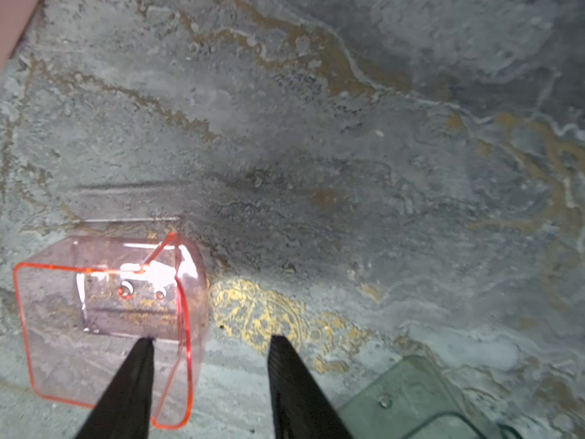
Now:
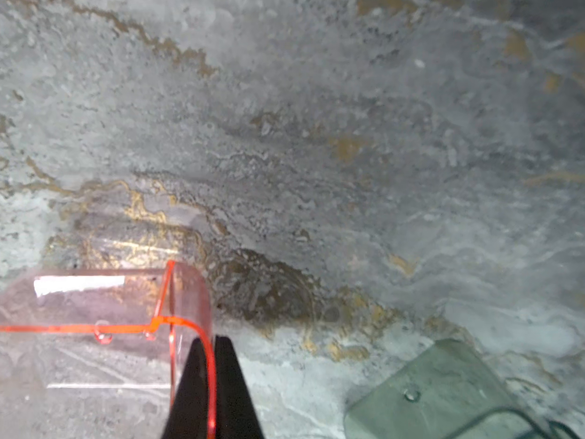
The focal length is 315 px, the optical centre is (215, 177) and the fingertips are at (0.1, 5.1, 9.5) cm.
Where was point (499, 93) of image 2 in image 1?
[443, 157]
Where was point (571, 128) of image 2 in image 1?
[502, 184]
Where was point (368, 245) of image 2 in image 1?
[344, 276]
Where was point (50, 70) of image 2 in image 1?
[82, 134]
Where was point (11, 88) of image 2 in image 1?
[50, 147]
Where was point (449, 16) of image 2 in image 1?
[400, 98]
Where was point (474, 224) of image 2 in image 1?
[429, 260]
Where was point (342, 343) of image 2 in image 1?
[325, 358]
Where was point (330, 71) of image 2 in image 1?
[308, 138]
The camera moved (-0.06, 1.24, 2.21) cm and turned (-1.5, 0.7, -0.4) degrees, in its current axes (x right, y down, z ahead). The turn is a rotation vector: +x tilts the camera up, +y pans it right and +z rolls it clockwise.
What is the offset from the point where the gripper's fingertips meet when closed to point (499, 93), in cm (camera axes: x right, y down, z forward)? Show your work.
In image 1: (443, 157)
Lens distortion: small
Corrected for the turn = (443, 157) rotated by (1.5, -0.7, 0.4) degrees = (438, 150)
Disparity in x = 438 - 499 = -61 px
Pixels from centre = 438 - 215 = 223 px
Depth = (focal length * move right - pixels from centre * move ahead) / disparity = (315 * (-0.06) - 223 * 2.21) / (-61) = (-18.9 - 492.83) / (-61) = -511.73 / (-61) = 8.4 cm
Right of the camera = (x - centre x) * depth / focal length = (499 - 215) * 8.4 / 315 = 7.6 cm
Down from the camera = (y - centre y) * depth / focal length = (93 - 177) * 8.4 / 315 = -2.2 cm
From the fingertips = (right, down, depth) - fingertips = (7.6, -2.2, 8.4) - (0.1, 5.1, 9.5) = (7.5, -7.3, -1.1) cm
Is that point where the fingertips would close? no
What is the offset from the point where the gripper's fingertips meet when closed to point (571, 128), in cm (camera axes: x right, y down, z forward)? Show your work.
In image 1: (502, 184)
Lens distortion: small
Corrected for the turn = (502, 184) rotated by (1.5, -0.7, 0.4) degrees = (495, 178)
Disparity in x = 495 - 571 = -76 px
Pixels from centre = 495 - 215 = 280 px
Depth = (focal length * move right - pixels from centre * move ahead) / disparity = (315 * (-0.06) - 280 * 2.21) / (-76) = (-18.9 - 618.8) / (-76) = -637.7 / (-76) = 8.4 cm
Right of the camera = (x - centre x) * depth / focal length = (571 - 215) * 8.4 / 315 = 9.5 cm
Down from the camera = (y - centre y) * depth / focal length = (128 - 177) * 8.4 / 315 = -1.3 cm
From the fingertips = (right, down, depth) - fingertips = (9.5, -1.3, 8.4) - (0.1, 5.1, 9.5) = (9.4, -6.4, -1.1) cm
Is that point where the fingertips would close? no
